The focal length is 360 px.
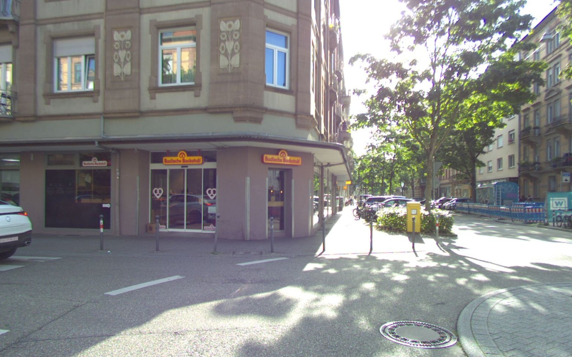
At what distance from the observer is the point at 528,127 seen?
38.1m

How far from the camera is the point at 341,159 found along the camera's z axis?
15217 millimetres

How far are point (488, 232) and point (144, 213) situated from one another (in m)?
14.9

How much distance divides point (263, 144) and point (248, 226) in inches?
102

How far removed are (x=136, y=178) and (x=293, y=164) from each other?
5396 mm

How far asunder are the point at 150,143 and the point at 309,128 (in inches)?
216

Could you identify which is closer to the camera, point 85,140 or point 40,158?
point 85,140

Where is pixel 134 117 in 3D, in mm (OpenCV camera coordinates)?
(-5273, -2056, 12546)

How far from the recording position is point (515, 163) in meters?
43.4

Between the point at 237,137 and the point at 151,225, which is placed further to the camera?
the point at 151,225

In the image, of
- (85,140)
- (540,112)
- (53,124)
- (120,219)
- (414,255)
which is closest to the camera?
(414,255)

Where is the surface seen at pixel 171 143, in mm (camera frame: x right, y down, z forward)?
(-3514, -1052, 11035)

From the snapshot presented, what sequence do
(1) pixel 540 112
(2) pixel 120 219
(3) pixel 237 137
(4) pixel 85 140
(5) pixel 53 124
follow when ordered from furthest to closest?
1. (1) pixel 540 112
2. (5) pixel 53 124
3. (2) pixel 120 219
4. (4) pixel 85 140
5. (3) pixel 237 137

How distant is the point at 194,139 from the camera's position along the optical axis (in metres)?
10.7

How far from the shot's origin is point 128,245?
10414 mm

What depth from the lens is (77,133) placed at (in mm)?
13024

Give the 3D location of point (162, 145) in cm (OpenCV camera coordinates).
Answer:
(-391, -102, 1142)

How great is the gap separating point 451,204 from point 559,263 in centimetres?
4177

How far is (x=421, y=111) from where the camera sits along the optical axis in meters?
14.7

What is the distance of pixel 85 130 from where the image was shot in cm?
1294

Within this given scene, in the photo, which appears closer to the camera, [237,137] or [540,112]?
[237,137]

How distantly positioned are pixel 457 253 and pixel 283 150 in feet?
20.0

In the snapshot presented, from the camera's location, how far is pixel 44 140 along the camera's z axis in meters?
11.6
